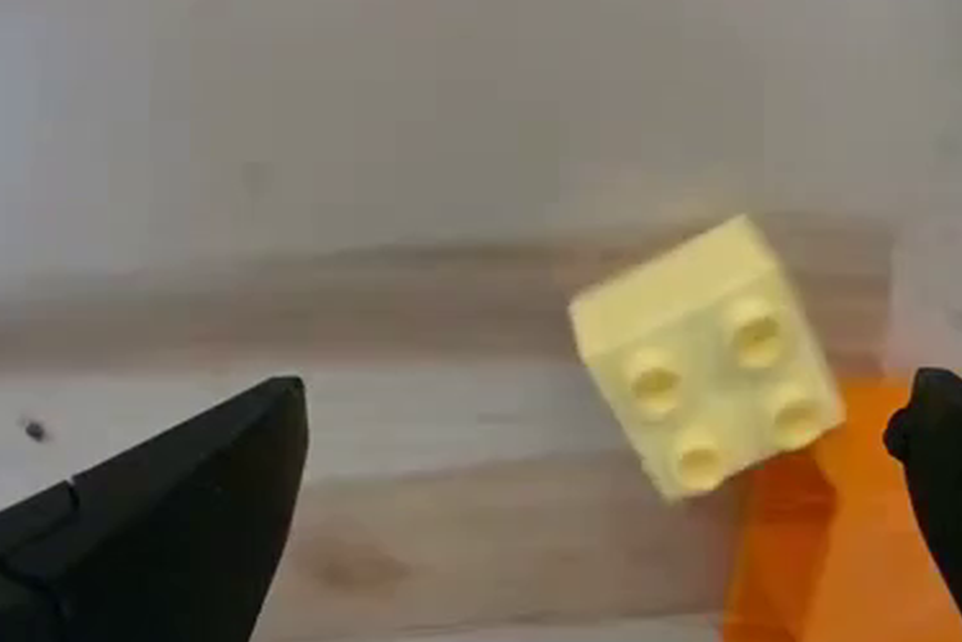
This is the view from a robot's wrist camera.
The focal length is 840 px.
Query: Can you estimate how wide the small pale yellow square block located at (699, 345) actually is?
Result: ~3.1 cm
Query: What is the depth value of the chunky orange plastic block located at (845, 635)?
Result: ~12.9 cm
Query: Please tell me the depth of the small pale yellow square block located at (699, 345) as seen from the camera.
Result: ~11.9 cm
